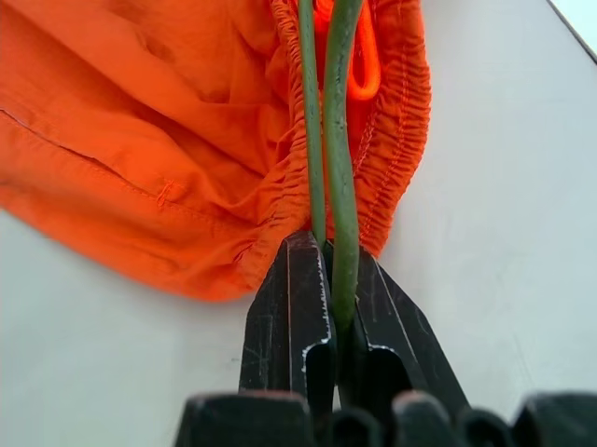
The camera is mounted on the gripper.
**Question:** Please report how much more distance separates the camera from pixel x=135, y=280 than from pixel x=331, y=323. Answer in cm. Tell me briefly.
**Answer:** 6.8 centimetres behind.

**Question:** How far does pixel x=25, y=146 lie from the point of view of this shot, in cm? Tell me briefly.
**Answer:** Estimated at 13.6 centimetres.

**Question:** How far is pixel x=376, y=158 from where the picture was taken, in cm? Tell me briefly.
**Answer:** Roughly 10.1 centimetres from the viewpoint.

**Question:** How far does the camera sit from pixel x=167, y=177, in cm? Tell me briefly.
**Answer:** The camera is 12.7 centimetres from pixel x=167, y=177.

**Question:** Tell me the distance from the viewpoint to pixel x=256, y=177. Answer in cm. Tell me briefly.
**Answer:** About 13.7 centimetres from the camera.

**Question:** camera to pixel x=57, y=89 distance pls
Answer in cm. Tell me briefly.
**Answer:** Its depth is about 14.6 centimetres.

